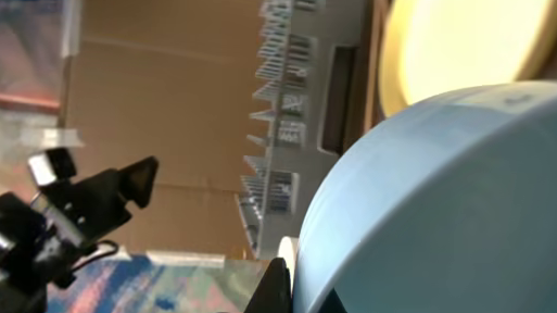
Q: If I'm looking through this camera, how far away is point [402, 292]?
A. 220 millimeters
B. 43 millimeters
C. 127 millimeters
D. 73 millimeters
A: C
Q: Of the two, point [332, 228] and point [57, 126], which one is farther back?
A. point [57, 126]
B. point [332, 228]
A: A
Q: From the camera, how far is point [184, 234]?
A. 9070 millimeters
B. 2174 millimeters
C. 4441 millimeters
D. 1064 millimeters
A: D
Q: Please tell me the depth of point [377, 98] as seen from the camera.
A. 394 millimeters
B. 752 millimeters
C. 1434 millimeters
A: A
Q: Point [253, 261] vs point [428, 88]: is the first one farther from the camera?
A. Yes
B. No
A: A
